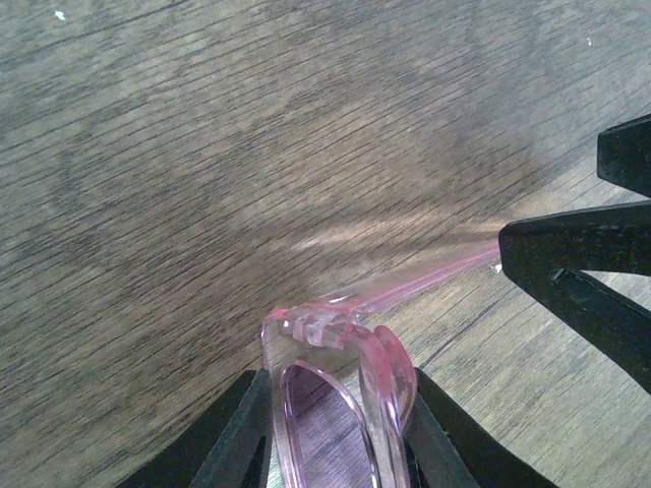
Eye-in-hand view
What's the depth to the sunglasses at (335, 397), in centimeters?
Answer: It's roughly 10.6 cm from the lens.
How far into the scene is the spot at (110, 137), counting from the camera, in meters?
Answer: Around 0.084 m.
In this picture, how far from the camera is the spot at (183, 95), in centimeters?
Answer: About 8.9 cm from the camera.
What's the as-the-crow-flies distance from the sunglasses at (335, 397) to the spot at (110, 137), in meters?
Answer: 0.082 m or so.
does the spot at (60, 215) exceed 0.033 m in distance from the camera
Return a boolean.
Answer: True
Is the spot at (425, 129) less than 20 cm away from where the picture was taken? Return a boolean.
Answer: True
